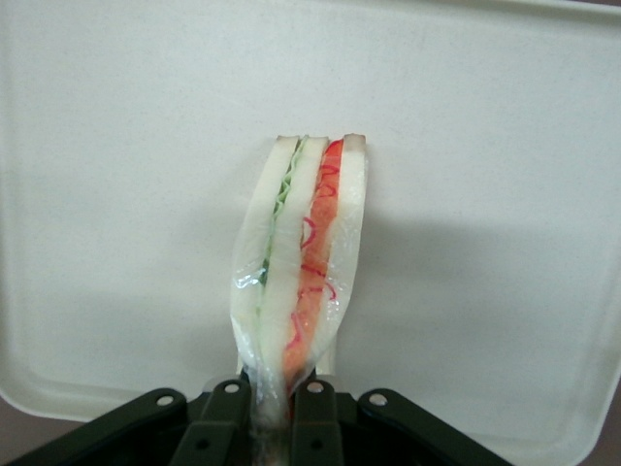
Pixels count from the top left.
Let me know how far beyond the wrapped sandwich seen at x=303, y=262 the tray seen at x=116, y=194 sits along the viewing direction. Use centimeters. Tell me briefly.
7.7 centimeters.
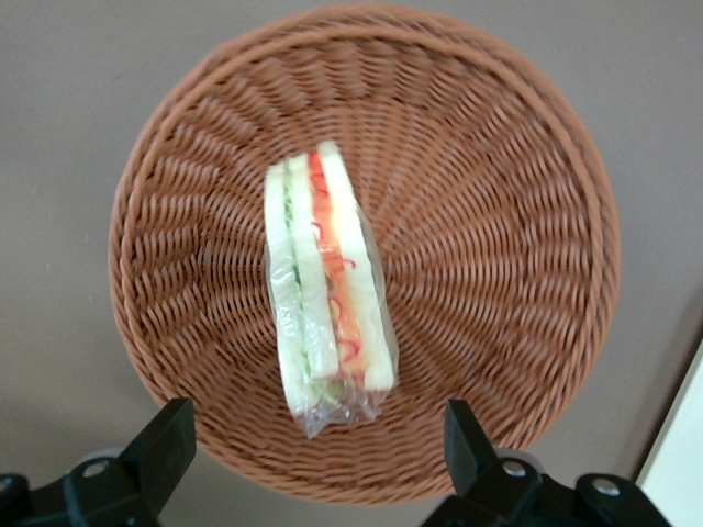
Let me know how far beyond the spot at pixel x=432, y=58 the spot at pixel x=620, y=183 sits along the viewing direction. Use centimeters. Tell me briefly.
6.2 centimeters.
